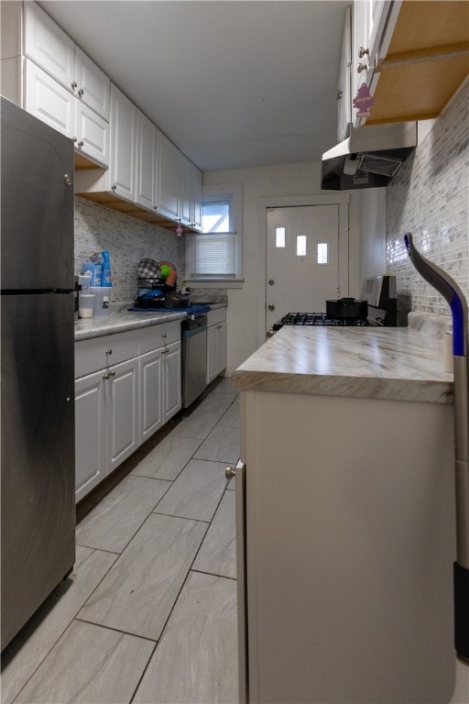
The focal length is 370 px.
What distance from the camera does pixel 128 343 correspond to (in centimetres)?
211

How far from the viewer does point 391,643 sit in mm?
650

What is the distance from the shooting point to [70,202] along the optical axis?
1249mm

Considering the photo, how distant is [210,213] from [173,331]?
2186 mm

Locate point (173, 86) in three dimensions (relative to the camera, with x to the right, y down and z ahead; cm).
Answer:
(-42, -182, 251)

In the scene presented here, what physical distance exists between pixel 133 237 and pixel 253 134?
1411 millimetres

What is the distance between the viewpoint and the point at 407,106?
125 cm

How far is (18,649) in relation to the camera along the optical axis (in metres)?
1.08

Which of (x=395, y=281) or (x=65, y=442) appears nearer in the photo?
(x=65, y=442)

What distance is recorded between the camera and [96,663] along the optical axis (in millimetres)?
1044

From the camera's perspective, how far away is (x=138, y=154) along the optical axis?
2752 millimetres

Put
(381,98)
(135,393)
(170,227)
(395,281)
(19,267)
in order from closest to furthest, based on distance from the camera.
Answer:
(19,267) < (381,98) < (395,281) < (135,393) < (170,227)

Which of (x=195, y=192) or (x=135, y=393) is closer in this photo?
(x=135, y=393)

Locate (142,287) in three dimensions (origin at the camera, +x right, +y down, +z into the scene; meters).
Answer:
(-0.85, -0.60, 3.37)

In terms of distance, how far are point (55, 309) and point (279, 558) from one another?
973 millimetres

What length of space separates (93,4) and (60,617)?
2649 mm

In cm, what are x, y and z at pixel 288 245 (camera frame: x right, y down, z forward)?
(61, -121, 414)

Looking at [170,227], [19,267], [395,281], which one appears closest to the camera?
[19,267]

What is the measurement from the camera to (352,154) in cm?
181

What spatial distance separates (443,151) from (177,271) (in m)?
3.43

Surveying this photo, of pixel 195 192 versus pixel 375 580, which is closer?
pixel 375 580

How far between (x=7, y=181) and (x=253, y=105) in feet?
7.89

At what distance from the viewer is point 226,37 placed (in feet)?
6.68
